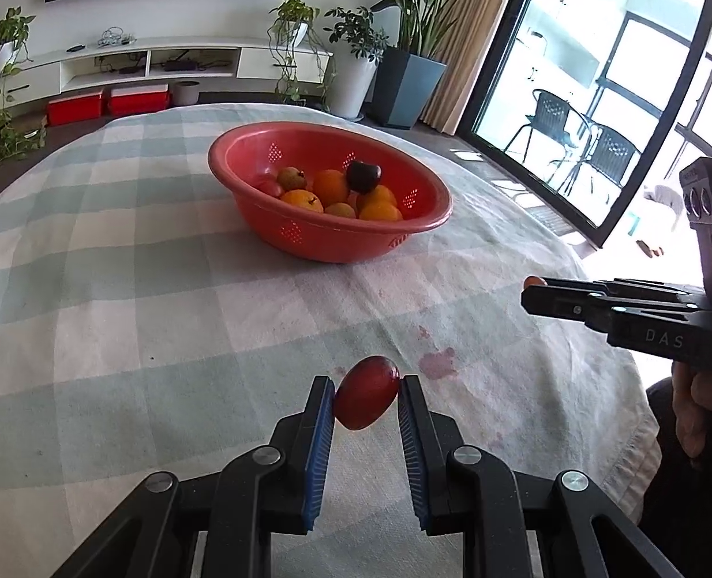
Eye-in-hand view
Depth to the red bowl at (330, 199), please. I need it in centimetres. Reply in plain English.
From where the picture was taken, the red bowl at (330, 199) is about 29 centimetres away.

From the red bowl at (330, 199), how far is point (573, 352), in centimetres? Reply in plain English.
Point (573, 352) lies at a distance from the red bowl at (330, 199) of about 25 centimetres.

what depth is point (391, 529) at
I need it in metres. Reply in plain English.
From the lens, point (391, 529) is about 0.14 metres away.

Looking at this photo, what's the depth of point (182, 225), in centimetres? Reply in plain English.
Point (182, 225) is at a depth of 25 centimetres.

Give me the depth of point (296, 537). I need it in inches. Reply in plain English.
From the viewpoint of this photo, point (296, 537) is 5 inches away.

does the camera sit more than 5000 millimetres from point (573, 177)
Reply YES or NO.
NO

